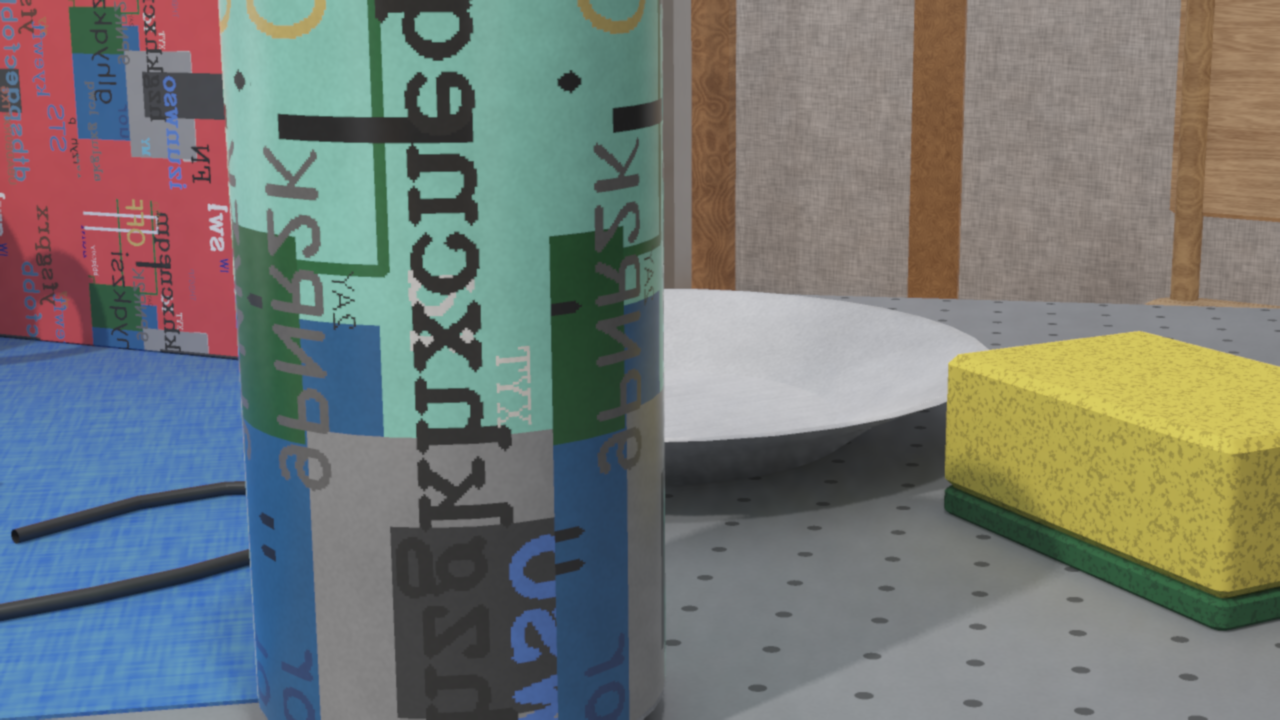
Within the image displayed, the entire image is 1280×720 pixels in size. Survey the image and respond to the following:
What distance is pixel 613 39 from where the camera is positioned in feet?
0.850

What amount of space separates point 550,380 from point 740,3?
4.162 meters

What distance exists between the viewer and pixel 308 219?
0.256 metres

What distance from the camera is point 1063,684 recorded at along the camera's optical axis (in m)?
0.312

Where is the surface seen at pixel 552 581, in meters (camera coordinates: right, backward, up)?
(-0.013, -0.268, -0.032)

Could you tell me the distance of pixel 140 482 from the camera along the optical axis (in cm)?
43.3

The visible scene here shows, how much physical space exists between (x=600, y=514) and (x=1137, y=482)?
0.127 meters

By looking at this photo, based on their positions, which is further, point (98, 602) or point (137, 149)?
point (137, 149)

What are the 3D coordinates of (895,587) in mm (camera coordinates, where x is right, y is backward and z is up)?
(50, -360, -44)

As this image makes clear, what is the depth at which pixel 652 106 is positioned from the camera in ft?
0.890

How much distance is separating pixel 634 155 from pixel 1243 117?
1.669 m

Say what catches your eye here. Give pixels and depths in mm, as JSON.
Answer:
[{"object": "sponge", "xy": [1127, 466], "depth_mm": 351}]

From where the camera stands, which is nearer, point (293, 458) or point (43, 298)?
point (293, 458)

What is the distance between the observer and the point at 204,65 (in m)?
0.543

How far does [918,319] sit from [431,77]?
28.5cm

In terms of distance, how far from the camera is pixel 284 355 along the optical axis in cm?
26.4

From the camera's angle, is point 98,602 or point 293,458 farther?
point 98,602

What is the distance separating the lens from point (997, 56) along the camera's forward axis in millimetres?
3982
